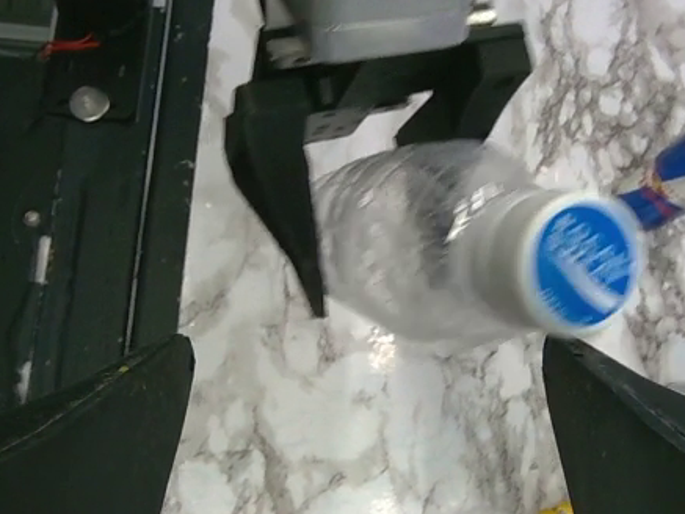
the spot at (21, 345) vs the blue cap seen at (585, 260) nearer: the blue cap seen at (585, 260)
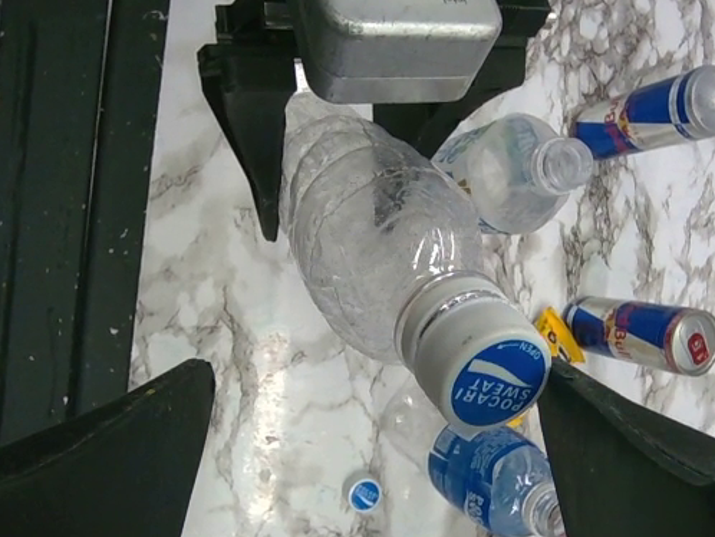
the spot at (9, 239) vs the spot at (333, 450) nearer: the spot at (9, 239)
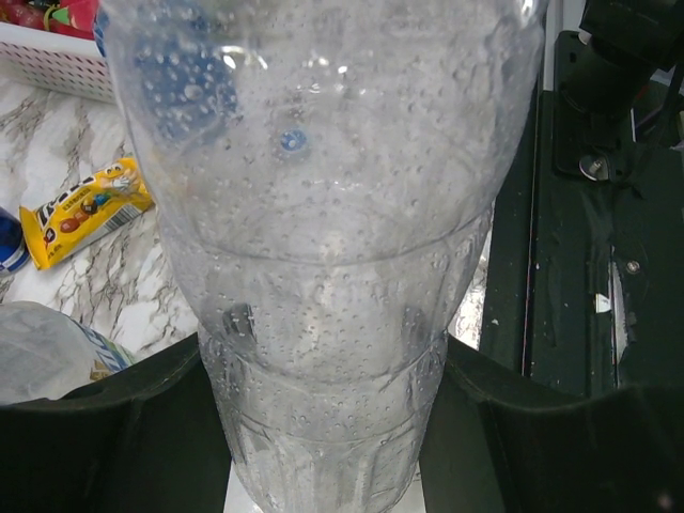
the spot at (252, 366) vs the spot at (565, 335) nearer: the spot at (252, 366)
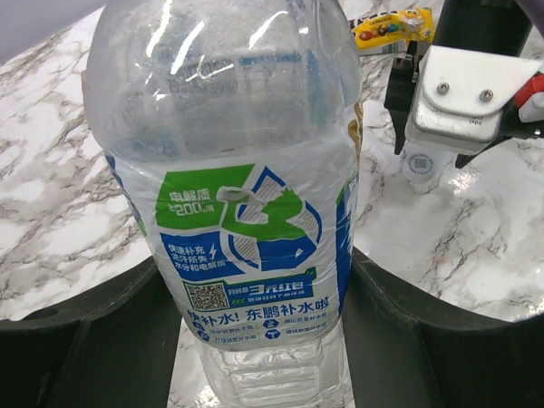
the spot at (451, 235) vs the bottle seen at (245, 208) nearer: the bottle seen at (245, 208)
